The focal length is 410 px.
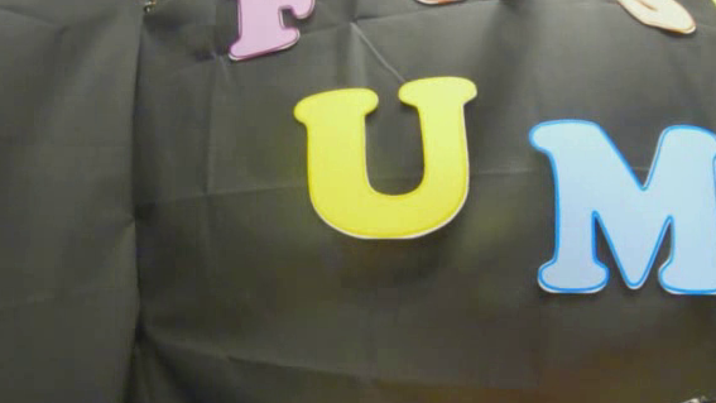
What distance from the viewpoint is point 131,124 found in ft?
3.053

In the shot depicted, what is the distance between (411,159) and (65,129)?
0.745 m

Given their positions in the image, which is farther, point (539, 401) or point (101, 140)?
point (101, 140)

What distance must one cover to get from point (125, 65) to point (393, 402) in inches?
44.51

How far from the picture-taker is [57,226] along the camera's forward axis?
68.7cm

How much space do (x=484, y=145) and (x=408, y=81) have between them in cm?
19.8

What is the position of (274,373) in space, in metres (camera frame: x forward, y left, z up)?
(0.731, 0.164, -0.390)

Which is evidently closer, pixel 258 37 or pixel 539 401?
pixel 539 401

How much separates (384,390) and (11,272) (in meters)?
0.784

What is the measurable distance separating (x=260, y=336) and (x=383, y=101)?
580 millimetres

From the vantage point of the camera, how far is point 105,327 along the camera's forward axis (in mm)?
757

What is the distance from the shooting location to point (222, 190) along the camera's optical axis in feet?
2.686

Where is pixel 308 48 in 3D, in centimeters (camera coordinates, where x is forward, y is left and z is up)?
(82.0, 9.2, 38.2)

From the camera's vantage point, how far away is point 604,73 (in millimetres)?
649

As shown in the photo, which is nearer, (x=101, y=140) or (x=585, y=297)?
(x=585, y=297)

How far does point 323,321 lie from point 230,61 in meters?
0.692

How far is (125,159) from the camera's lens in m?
0.897

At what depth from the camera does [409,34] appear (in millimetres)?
765

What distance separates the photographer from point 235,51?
869 millimetres

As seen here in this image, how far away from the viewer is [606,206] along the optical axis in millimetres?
606

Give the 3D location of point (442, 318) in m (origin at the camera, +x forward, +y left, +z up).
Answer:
(0.674, -0.154, -0.227)
